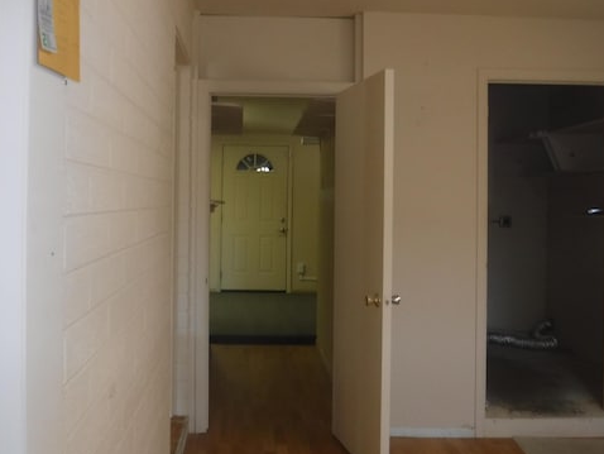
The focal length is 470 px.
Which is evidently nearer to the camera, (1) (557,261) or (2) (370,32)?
(2) (370,32)

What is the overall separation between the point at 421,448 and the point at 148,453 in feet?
5.70

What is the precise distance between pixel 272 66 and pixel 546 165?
3037mm

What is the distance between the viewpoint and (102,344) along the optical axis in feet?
3.37

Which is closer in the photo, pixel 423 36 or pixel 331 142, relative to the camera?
pixel 423 36

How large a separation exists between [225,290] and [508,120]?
4343 mm

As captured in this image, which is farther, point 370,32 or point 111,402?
point 370,32

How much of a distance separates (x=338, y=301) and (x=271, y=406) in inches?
36.2

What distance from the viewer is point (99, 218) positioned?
38.4 inches

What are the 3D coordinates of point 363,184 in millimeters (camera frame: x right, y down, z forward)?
(309, -224, 2441)

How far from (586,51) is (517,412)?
2.20 m

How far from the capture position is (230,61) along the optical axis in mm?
2745

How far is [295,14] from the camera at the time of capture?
271 cm

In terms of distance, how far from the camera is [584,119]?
13.7 feet

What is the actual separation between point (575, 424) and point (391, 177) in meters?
1.98

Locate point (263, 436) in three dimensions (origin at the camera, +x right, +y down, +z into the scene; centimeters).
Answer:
(-23, 119, 278)

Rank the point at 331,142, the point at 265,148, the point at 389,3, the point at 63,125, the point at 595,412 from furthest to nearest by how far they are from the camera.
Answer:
the point at 265,148 → the point at 331,142 → the point at 595,412 → the point at 389,3 → the point at 63,125

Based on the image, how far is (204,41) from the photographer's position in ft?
8.94

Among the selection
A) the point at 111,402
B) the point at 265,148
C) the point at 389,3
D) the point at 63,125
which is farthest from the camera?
the point at 265,148

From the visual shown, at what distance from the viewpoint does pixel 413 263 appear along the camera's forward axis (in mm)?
2834

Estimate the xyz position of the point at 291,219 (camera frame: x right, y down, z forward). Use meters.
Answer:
(-0.17, -0.12, 6.94)

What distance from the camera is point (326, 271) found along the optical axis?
13.5 feet

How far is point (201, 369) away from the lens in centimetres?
276
